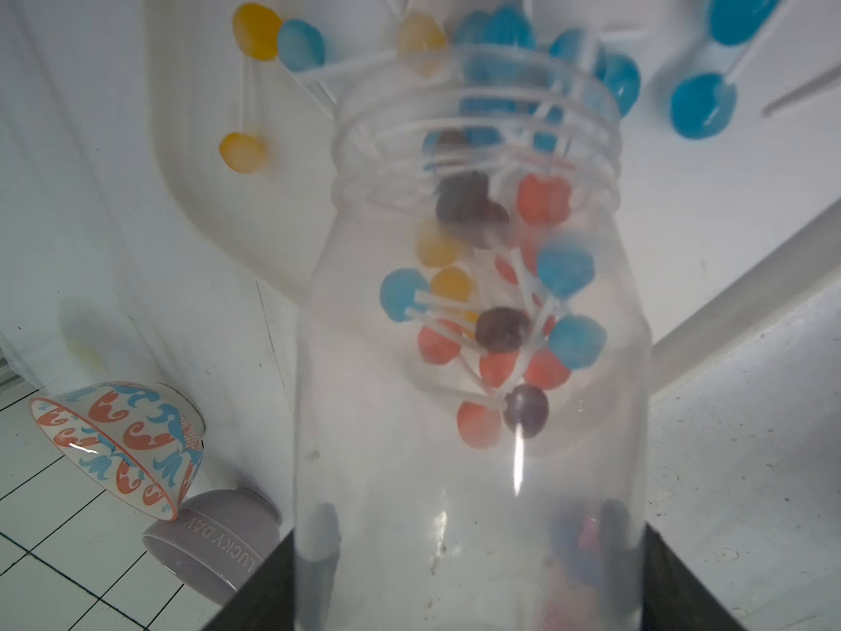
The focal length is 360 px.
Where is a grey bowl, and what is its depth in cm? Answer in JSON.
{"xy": [216, 544], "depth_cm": 28.6}
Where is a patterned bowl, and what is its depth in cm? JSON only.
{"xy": [128, 430], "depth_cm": 24.2}
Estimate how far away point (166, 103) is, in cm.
14.4
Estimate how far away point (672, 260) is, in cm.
11.5
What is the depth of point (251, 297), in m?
0.195
